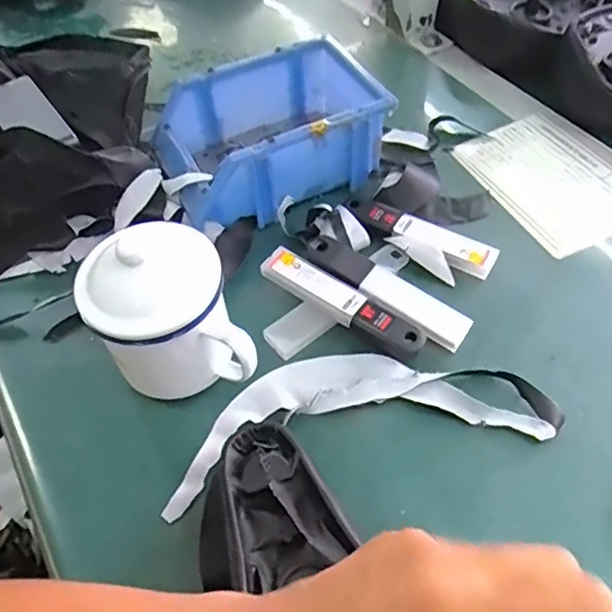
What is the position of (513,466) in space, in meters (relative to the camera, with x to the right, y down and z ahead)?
(0.126, 0.098, 0.354)

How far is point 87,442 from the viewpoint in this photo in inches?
17.03

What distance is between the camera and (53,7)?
0.782 m

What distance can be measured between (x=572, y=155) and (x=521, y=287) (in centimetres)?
17.0

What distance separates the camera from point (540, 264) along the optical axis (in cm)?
44.7

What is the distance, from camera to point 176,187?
0.461 meters

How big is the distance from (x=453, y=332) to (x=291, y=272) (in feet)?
0.402

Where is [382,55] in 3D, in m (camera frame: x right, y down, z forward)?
(0.092, -0.302, 0.699)

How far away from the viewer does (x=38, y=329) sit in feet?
1.396

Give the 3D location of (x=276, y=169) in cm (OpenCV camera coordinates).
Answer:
(-2.3, -10.5, 44.7)

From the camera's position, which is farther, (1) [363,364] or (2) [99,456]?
(2) [99,456]

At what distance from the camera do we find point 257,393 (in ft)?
1.277

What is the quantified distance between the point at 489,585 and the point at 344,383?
21.8cm

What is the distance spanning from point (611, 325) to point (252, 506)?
280mm

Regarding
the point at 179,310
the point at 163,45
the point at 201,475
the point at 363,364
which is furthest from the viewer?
the point at 163,45

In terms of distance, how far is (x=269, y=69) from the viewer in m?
0.515

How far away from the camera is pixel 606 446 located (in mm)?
356

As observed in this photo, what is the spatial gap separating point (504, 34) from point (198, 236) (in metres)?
0.417

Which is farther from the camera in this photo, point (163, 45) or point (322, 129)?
point (163, 45)

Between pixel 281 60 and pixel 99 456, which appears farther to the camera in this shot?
pixel 281 60

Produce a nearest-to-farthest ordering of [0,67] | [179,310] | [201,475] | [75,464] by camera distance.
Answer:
[179,310] → [201,475] → [75,464] → [0,67]

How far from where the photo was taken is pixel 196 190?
0.457 meters

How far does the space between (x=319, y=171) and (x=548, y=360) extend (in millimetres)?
229
